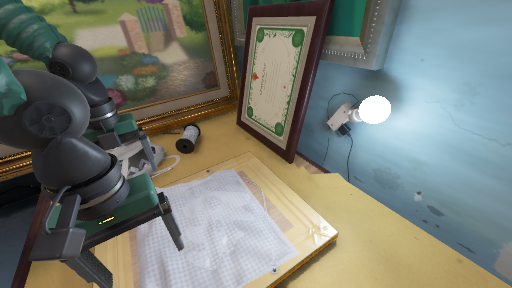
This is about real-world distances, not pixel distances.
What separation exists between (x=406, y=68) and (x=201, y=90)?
879 millimetres

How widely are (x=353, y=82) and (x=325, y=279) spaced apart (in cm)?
53.4

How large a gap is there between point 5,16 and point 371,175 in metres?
0.90

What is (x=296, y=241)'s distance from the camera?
489mm

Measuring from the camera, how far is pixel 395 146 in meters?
0.58

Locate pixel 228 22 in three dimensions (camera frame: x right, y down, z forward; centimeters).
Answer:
(-13.6, -59.9, 100.1)

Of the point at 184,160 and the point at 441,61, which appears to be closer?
the point at 441,61

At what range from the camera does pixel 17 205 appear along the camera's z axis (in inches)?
34.96

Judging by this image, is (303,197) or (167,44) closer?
(303,197)

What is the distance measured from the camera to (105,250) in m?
0.49

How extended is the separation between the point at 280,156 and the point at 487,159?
1.766 ft

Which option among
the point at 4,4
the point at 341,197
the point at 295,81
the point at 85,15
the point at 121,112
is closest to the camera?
the point at 4,4

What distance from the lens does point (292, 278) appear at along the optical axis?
445 mm

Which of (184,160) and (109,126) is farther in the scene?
(184,160)

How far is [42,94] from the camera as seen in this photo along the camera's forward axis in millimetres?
161

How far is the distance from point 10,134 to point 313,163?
742mm

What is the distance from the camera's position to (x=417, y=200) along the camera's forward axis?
0.58 meters

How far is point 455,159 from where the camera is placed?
1.561 feet

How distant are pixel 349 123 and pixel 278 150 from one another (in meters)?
0.27

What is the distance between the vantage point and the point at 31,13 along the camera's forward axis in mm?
321

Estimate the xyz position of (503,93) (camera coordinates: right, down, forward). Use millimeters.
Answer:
(464, -95, 380)

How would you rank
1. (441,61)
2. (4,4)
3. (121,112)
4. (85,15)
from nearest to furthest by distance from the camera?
(4,4)
(441,61)
(85,15)
(121,112)

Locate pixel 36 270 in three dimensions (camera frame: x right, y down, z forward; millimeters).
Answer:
(-530, 306, 490)
